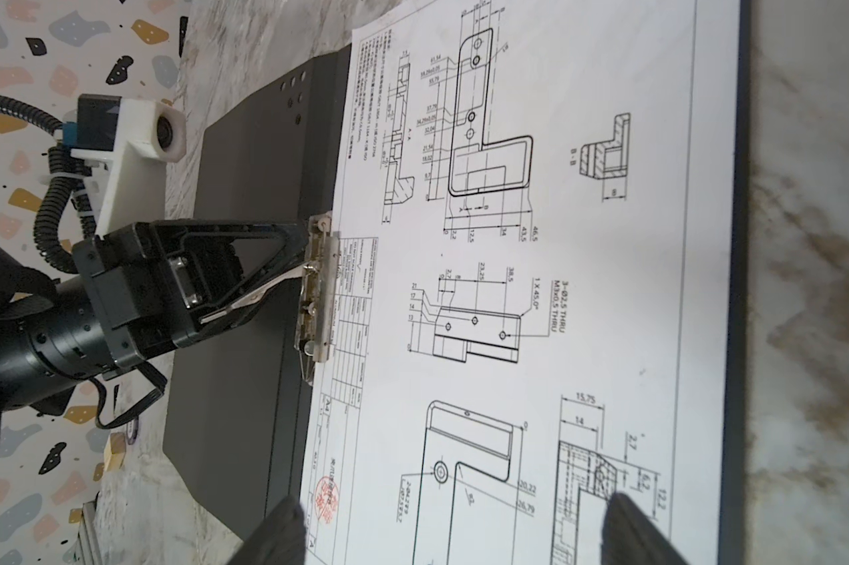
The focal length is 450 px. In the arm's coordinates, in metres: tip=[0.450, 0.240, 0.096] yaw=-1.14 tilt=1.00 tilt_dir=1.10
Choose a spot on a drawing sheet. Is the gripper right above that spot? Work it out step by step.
Drawing sheet: at (524, 373)
Going straight down, the gripper lands at: (601, 470)
Error right in the picture ≈ -0.027 m
Error up in the picture ≈ 0.029 m
Picture right, in the arm's axes = (cos(yaw), sin(yaw)) = (cos(-1.14), sin(-1.14)) = (0.418, -0.909)
Picture up, in the arm's axes = (-sin(yaw), cos(yaw)) = (0.909, 0.418)
Move = error right × picture right + error up × picture up = -0.027 × (0.418, -0.909) + 0.029 × (0.909, 0.418) = (0.015, 0.037) m
Target = tip + move = (0.450, 0.240) + (0.015, 0.037) = (0.465, 0.277) m
Length of the move = √(0.015² + 0.037²) = 0.040 m
Lined up (within 0.02 m)? 0.040 ≥ 0.02, so no
